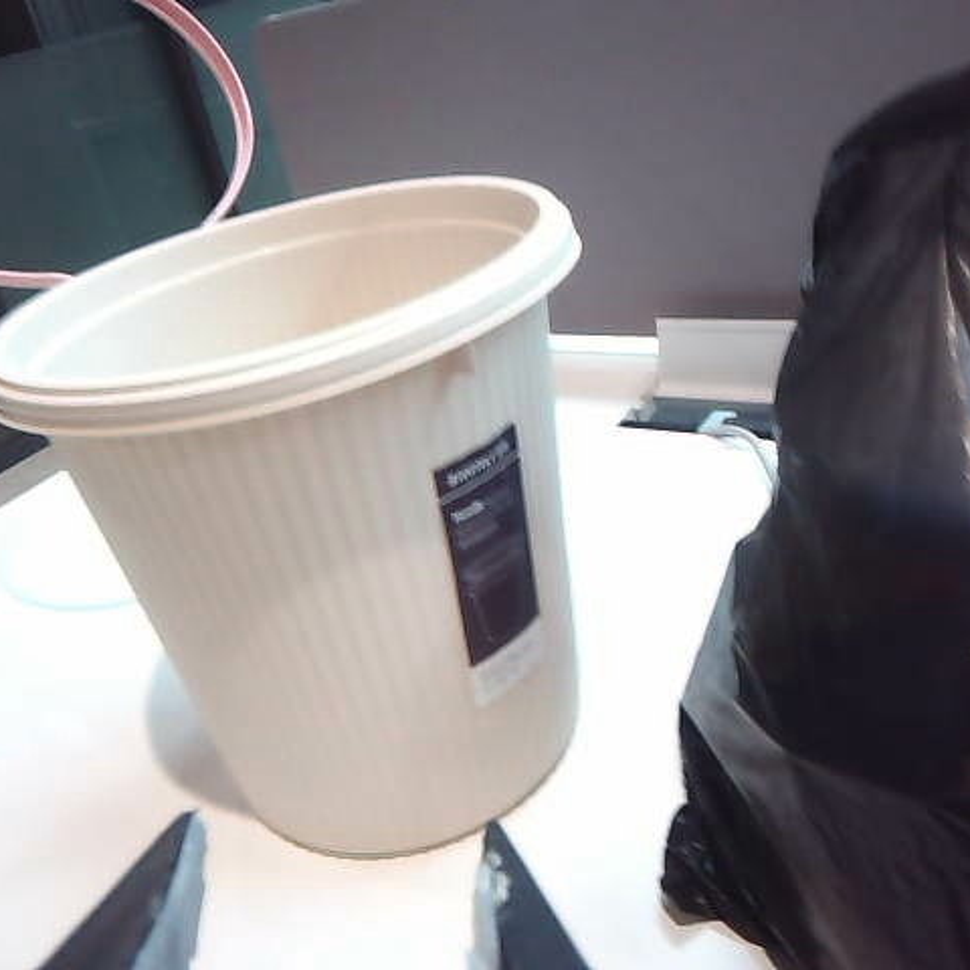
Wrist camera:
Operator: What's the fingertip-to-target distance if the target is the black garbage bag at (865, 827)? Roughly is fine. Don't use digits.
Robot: twenty-four centimetres
